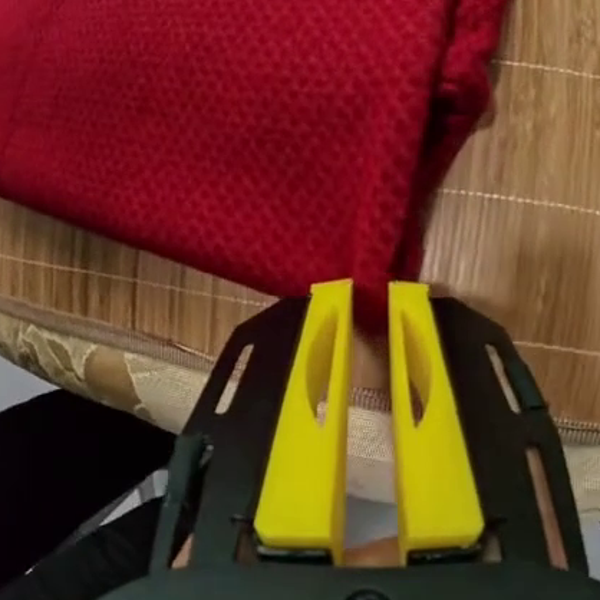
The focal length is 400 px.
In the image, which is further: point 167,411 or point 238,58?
point 167,411

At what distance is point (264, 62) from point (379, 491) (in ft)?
0.745

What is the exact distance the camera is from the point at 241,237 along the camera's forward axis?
188mm

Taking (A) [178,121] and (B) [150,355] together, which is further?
(B) [150,355]

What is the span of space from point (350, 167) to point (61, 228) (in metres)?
0.218

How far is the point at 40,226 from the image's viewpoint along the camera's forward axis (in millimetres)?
273

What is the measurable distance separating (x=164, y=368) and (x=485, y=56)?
24.5cm

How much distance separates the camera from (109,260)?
0.819 feet

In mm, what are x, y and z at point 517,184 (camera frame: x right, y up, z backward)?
(98, 54, -161)

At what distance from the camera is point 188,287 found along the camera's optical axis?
230 millimetres

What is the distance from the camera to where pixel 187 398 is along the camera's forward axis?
0.803 ft

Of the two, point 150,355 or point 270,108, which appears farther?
point 150,355

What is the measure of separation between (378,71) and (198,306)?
15.4cm

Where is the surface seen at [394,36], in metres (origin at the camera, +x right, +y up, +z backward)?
(0.036, 0.115, -0.149)

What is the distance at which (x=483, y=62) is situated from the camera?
14.6cm

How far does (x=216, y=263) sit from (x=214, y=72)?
94mm

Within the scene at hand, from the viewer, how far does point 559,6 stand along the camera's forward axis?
14.0 centimetres

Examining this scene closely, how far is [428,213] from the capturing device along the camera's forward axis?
0.178m

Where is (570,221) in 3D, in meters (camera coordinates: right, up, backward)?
(0.122, 0.037, -0.153)

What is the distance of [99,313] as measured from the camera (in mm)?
258

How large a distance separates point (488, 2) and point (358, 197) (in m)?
0.114
